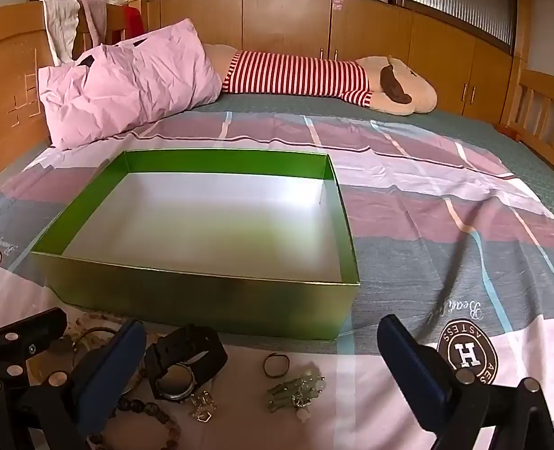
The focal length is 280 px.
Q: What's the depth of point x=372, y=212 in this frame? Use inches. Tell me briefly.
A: Point x=372, y=212 is at a depth of 15 inches.
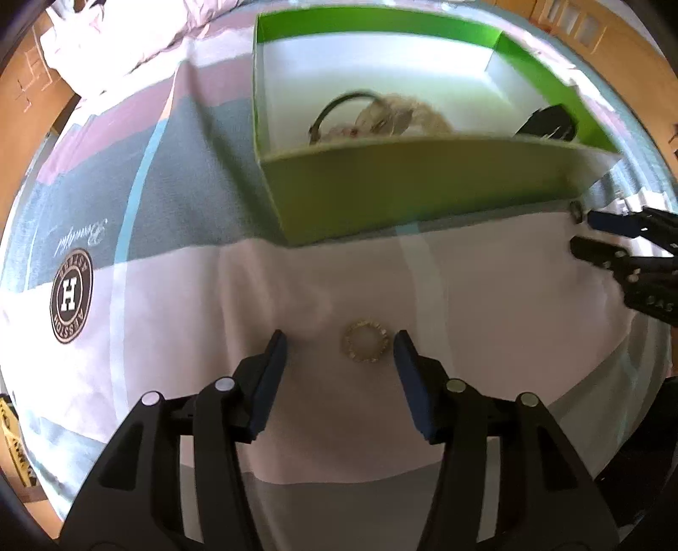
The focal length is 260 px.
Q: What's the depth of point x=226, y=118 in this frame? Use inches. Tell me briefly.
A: Point x=226, y=118 is at a depth of 7 inches.
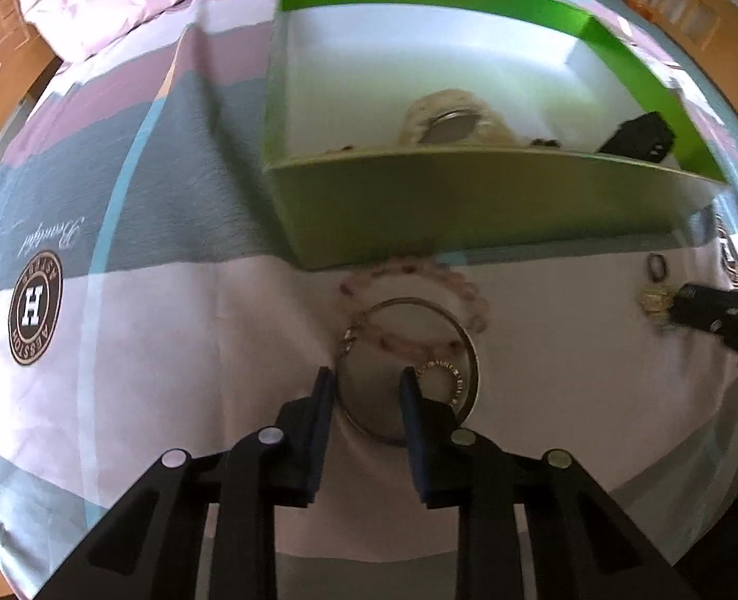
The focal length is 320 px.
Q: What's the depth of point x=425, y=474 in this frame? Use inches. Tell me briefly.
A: Point x=425, y=474 is at a depth of 3 inches.
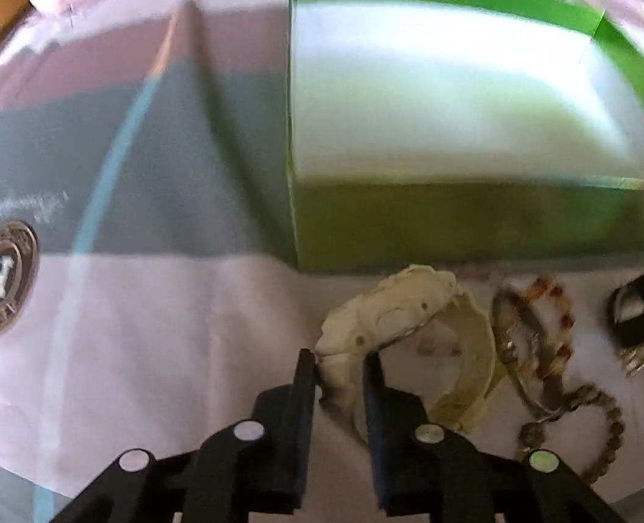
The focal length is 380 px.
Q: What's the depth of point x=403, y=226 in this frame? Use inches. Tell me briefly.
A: Point x=403, y=226 is at a depth of 6 inches.
